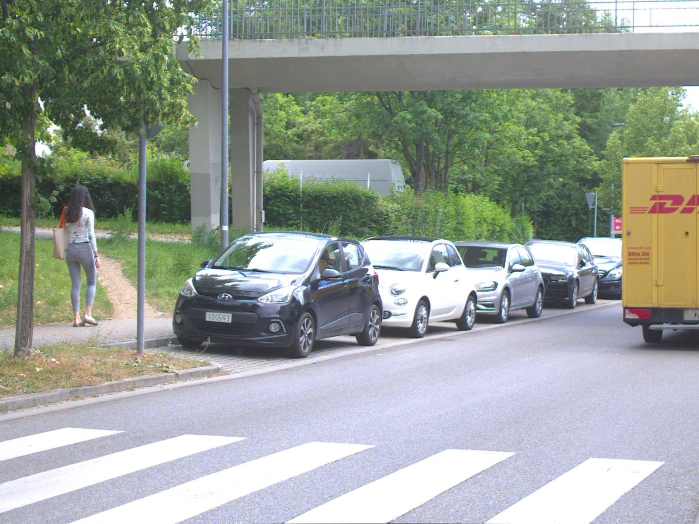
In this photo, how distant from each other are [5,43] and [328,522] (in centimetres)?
808

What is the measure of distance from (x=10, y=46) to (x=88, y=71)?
1227 mm

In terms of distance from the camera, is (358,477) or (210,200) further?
(210,200)

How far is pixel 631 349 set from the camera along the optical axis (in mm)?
20834

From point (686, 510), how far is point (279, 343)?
389 inches

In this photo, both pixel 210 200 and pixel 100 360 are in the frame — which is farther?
pixel 210 200

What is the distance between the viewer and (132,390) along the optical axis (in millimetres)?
13776

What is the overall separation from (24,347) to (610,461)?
7.53m

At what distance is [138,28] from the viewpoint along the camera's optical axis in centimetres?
1369

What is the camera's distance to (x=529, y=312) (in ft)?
102

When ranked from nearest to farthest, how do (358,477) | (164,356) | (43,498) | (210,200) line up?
(43,498) < (358,477) < (164,356) < (210,200)

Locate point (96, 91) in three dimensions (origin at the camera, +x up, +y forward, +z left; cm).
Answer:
(164, 1447, 244)

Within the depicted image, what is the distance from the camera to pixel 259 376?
15.9m

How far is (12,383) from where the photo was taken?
503 inches

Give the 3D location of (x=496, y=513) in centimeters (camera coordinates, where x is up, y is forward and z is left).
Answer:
(-132, 789, -77)

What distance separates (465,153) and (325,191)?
36.7ft

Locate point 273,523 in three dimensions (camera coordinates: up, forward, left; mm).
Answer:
(-1330, 7674, 388)

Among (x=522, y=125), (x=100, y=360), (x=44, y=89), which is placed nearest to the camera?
(x=44, y=89)

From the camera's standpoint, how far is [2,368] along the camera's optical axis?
1359 centimetres

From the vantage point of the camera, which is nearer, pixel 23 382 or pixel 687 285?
pixel 23 382

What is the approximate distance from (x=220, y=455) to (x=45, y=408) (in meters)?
2.87

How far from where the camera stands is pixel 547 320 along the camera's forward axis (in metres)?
28.5

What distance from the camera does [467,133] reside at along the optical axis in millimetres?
43021
